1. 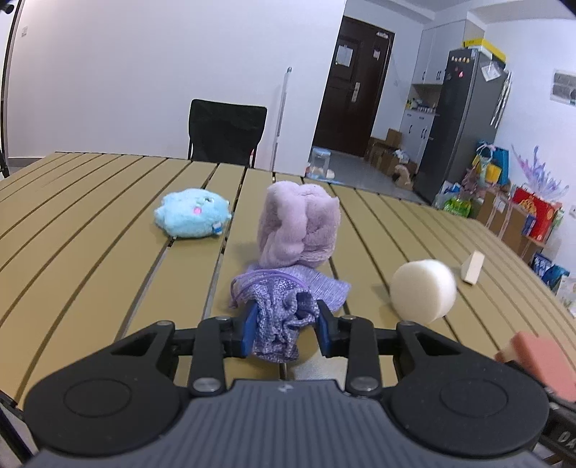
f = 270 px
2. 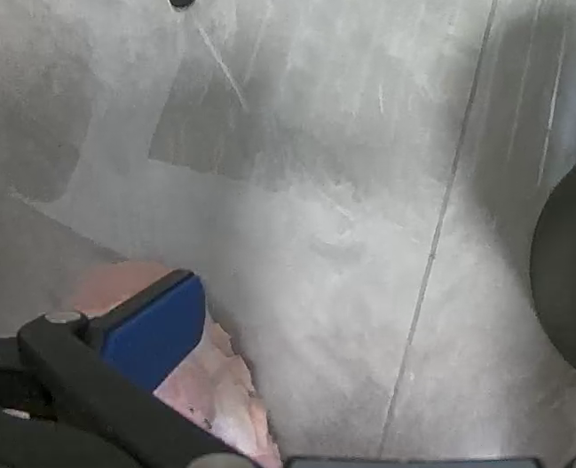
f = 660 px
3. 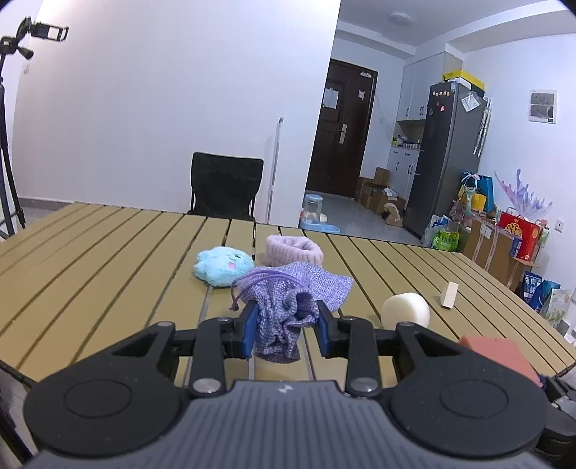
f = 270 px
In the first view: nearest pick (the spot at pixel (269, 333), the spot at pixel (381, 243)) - The spot at pixel (269, 333)
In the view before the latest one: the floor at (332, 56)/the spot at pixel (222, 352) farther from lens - The floor at (332, 56)
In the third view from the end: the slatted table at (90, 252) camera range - 22.0 cm
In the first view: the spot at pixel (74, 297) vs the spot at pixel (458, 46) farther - The spot at pixel (458, 46)
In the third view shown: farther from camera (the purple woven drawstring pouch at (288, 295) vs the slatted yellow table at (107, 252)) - The slatted yellow table
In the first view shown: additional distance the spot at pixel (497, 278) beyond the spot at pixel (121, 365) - 28.9 cm
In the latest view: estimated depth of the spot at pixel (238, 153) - 169.2 cm
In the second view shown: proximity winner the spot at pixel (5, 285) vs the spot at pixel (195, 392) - The spot at pixel (195, 392)
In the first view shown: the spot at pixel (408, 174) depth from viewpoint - 288.0 cm
